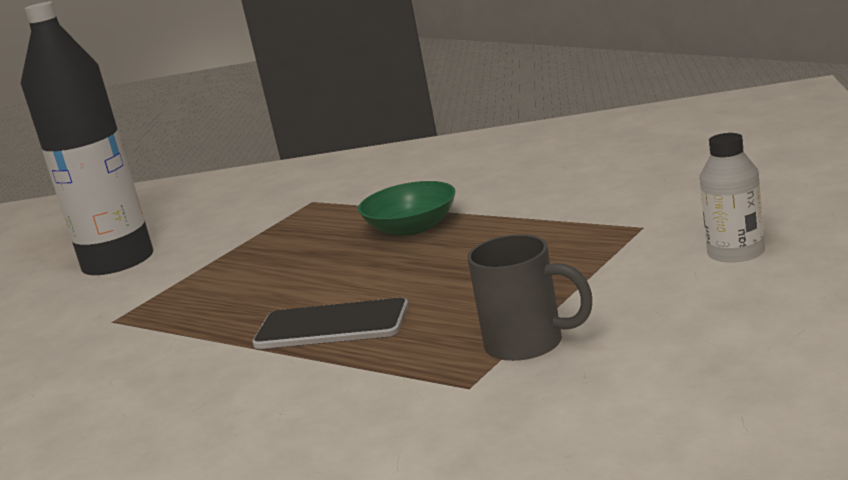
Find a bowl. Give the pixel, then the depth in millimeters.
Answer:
[406,205], 1341 millimeters

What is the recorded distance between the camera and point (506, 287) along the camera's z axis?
0.949 meters

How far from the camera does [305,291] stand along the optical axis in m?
1.194

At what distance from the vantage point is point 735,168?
1043 mm

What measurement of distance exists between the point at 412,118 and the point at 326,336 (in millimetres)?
2632

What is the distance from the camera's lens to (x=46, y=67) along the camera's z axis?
1.267m

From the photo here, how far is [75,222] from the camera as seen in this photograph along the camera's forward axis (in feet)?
4.371

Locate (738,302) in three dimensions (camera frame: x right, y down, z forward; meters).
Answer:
(0.272, 0.054, 0.998)

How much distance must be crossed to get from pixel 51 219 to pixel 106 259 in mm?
290

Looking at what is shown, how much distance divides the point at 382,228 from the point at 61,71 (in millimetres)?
393

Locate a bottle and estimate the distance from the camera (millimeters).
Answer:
(731, 201), 1048 millimeters

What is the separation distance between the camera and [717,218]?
1.062 m

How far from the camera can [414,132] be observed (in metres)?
3.676

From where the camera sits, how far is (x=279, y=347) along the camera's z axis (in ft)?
3.553

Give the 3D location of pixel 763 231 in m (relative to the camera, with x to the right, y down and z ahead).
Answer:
(0.317, -0.008, 1.078)

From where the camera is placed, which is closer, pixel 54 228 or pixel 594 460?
pixel 594 460

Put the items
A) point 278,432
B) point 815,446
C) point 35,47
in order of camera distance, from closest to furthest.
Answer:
point 815,446 < point 278,432 < point 35,47

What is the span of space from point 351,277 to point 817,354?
1.620 feet

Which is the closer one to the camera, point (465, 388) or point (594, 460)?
point (594, 460)
